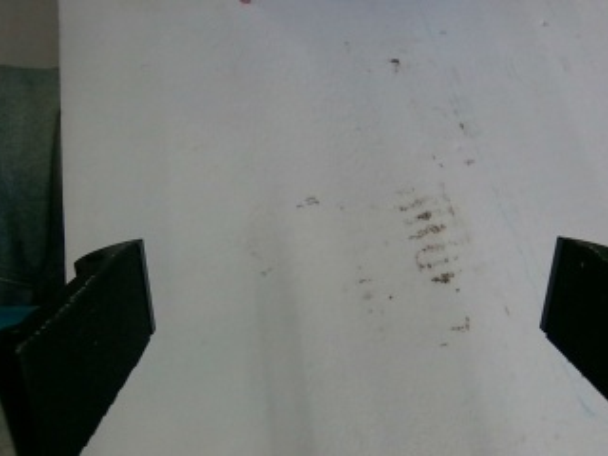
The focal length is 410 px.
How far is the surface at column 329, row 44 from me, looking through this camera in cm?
33.7
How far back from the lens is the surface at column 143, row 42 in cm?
32.0
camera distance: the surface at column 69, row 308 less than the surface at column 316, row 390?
Yes.
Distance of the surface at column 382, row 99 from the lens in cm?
32.5
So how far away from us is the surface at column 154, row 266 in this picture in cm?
26.3
